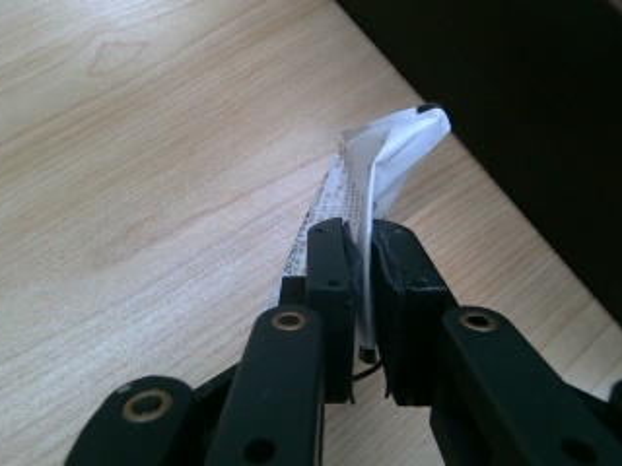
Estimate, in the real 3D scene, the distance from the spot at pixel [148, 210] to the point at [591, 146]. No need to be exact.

approximately 12 cm

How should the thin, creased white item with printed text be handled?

It should be held with a light but steady pinch so that it neither slips nor becomes more creased.

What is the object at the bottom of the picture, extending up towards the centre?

A black two-fingered gripper

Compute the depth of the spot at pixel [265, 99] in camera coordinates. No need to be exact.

approximately 14 cm

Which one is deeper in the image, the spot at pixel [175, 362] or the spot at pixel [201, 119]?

the spot at pixel [201, 119]

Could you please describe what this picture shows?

A black two-fingered gripper is pinching a creased white piece of printed material above a light wood-grain surface, with a dark area in the upper right corner.

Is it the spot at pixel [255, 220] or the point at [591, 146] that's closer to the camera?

the point at [591, 146]

